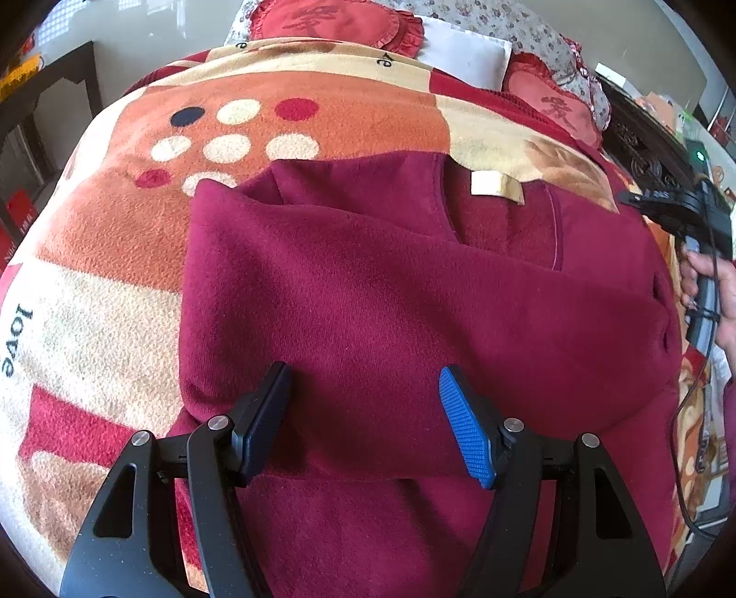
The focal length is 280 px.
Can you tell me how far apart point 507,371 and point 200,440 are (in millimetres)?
138

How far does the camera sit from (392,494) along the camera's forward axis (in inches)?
3.92

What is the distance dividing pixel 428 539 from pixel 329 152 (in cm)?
23.7

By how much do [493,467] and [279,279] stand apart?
0.350 ft

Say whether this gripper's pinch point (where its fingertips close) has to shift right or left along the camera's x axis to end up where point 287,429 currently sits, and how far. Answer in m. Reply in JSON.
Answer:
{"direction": "left", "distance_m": 0.030}

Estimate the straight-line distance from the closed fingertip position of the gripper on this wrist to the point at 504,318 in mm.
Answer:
81

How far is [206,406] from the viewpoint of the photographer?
0.096 metres

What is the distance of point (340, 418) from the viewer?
0.106 metres

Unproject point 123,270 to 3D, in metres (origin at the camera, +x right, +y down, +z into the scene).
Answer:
(-0.144, -0.018, 0.124)

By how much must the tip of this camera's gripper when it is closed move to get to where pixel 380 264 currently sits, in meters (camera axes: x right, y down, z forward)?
(0.008, -0.052, 0.002)

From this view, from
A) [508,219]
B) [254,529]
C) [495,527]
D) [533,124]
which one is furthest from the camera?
[533,124]

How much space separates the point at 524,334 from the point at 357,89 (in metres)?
0.242

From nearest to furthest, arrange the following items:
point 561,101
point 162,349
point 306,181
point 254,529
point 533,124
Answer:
point 254,529 < point 162,349 < point 306,181 < point 533,124 < point 561,101

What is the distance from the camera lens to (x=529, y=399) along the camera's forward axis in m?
0.126

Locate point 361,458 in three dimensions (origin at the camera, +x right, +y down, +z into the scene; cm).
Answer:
(-0.1, 6.3, 10.1)

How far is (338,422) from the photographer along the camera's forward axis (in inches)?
4.14

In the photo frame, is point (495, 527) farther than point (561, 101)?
No

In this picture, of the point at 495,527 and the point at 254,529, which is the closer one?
the point at 495,527

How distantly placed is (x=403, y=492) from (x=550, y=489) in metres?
0.088

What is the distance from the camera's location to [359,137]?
18.4cm

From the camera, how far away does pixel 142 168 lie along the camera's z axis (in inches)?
6.16

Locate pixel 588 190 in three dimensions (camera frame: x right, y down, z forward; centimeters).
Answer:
(22.1, -10.8, 19.7)

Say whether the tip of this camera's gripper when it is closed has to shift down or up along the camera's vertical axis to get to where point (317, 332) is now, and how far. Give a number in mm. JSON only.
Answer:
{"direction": "up", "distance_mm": 22}

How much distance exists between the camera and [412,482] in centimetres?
10.4

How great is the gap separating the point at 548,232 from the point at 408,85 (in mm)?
205

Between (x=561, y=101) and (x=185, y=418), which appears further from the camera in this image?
(x=561, y=101)

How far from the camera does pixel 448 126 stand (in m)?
0.198
